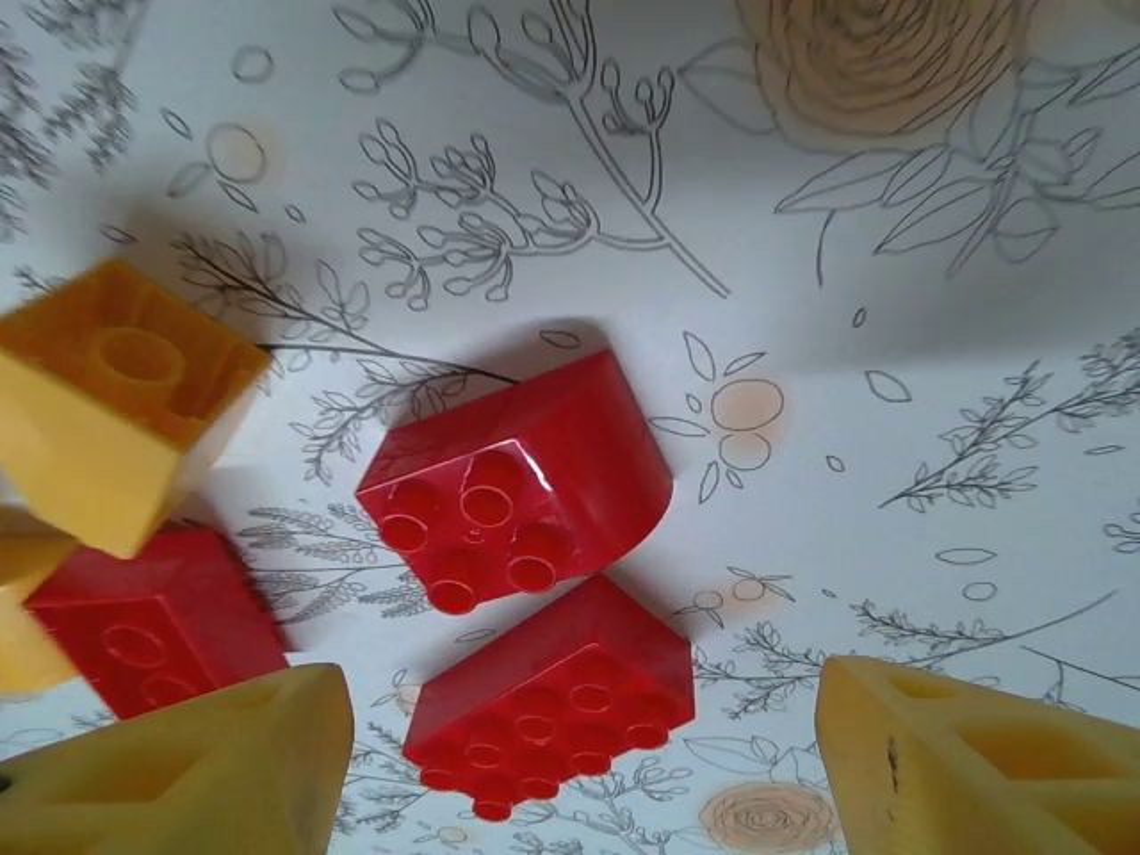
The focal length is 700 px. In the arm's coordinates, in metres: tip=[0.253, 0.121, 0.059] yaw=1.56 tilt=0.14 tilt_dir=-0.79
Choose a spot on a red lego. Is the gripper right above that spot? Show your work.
Red lego: pixel (524, 488)
Where the gripper would land: (598, 543)
Offset right in the image: about -0.011 m
Offset up in the image: about 0.011 m
Image right, in the arm's axes = (cos(yaw), sin(yaw)) = (cos(1.56), sin(1.56)) = (0.011, 1.000)
Image up, in the arm's axes = (-sin(yaw), cos(yaw)) = (-1.000, 0.011)
Move = offset right * image right + offset up * image up = -0.011 * (0.011, 1.000) + 0.011 * (-1.000, 0.011) = (-0.011, -0.011) m
Target = tip + move = (0.253, 0.121) + (-0.011, -0.011) = (0.242, 0.110) m
Length of the move = sqrt((-0.011)^2 + (-0.011)^2) = 0.016 m
Lined up (within 0.02 m)? 0.016 < 0.02, so yes
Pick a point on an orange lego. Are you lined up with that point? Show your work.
Orange lego: pixel (125, 383)
Where the gripper would land: (598, 543)
Offset right in the image: about -0.069 m
Offset up in the image: about 0.032 m
Image right, in the arm's axes = (cos(yaw), sin(yaw)) = (cos(1.56), sin(1.56)) = (0.011, 1.000)
Image up, in the arm's axes = (-sin(yaw), cos(yaw)) = (-1.000, 0.011)
Move = offset right * image right + offset up * image up = -0.069 * (0.011, 1.000) + 0.032 * (-1.000, 0.011) = (-0.033, -0.069) m
Target = tip + move = (0.253, 0.121) + (-0.033, -0.069) = (0.220, 0.052) m
Length of the move = sqrt((-0.033)^2 + (-0.069)^2) = 0.076 m
Lined up (within 0.02 m)? 0.076 >= 0.02, so no
